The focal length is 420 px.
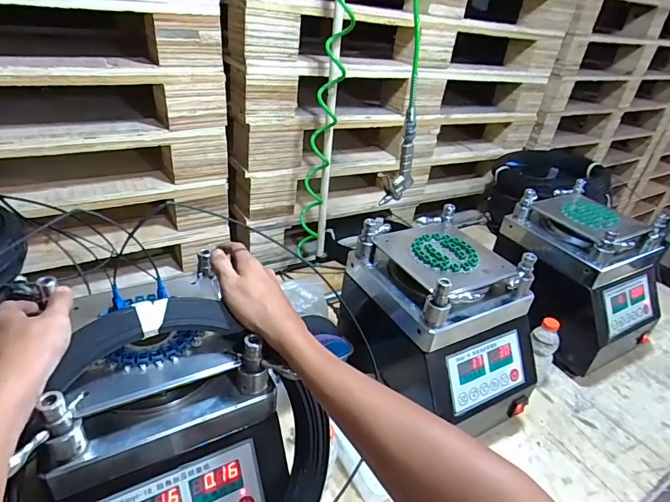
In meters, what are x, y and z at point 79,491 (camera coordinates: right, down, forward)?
(-0.230, 0.216, 0.377)

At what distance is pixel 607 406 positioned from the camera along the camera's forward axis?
2.595ft

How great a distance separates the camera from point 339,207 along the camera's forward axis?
115.8cm

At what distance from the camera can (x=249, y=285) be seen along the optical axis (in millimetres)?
442

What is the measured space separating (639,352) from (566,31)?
0.93 m

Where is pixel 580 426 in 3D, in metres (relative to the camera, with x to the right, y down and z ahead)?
(0.436, 0.311, 0.747)

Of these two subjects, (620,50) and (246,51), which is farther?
(620,50)

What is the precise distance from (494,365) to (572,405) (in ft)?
0.88

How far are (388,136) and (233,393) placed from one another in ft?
3.06

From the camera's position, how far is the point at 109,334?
1.289ft

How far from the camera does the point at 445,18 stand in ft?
3.38

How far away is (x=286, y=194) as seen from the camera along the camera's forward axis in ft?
3.46

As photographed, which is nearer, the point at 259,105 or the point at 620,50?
the point at 259,105

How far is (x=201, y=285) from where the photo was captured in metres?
0.54

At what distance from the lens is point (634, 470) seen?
683 mm

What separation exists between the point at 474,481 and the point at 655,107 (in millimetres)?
2101

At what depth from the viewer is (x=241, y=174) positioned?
1.00 metres

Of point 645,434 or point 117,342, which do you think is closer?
point 117,342

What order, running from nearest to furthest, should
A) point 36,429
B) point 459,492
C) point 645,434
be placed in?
point 459,492
point 36,429
point 645,434

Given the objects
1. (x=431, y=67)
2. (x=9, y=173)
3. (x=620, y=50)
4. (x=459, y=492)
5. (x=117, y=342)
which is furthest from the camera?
(x=620, y=50)

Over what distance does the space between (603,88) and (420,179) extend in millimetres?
997

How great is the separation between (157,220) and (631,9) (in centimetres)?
165.2

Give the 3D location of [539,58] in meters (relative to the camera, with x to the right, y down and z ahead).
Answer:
(0.617, -0.580, 1.267)
